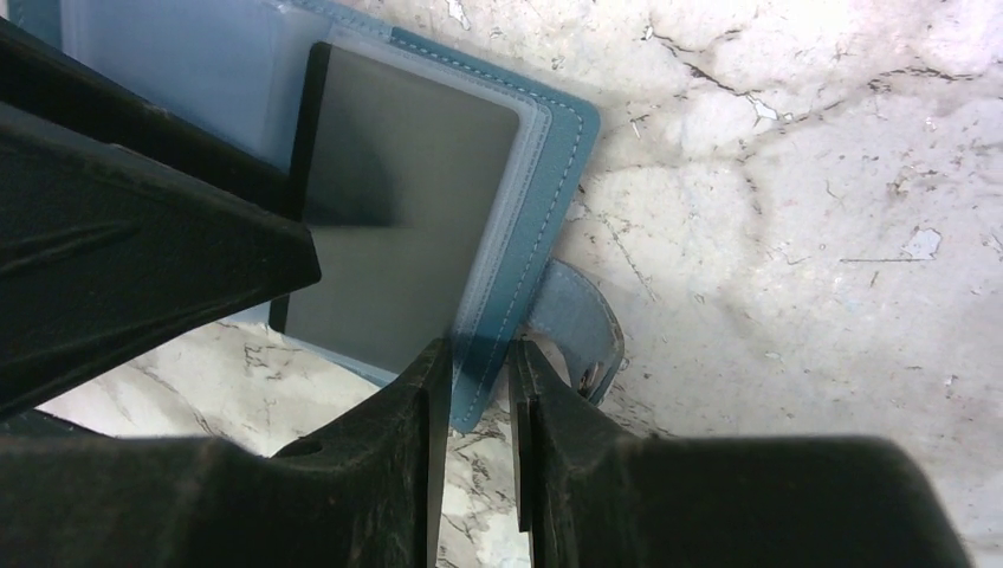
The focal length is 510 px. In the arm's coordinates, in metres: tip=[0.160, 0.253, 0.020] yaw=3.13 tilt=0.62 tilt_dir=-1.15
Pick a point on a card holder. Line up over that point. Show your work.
Card holder: pixel (224, 77)
Going straight down, the gripper lands at: (483, 348)
Offset right in the picture ≈ -0.068 m
Offset up in the picture ≈ 0.074 m
Picture right, in the arm's axes = (cos(yaw), sin(yaw)) = (cos(3.13), sin(3.13)) = (-1.000, 0.012)
Picture up, in the arm's axes = (-sin(yaw), cos(yaw)) = (-0.012, -1.000)
Move = offset right · picture right + offset up · picture up = -0.068 · (-1.000, 0.012) + 0.074 · (-0.012, -1.000) = (0.067, -0.075) m
New position = tip + move = (0.160, 0.253) + (0.067, -0.075) = (0.227, 0.178) m
Length of the move = √(0.067² + (-0.075)²) = 0.101 m
Lined up already (within 0.02 m)? 0.101 ≥ 0.02, so no
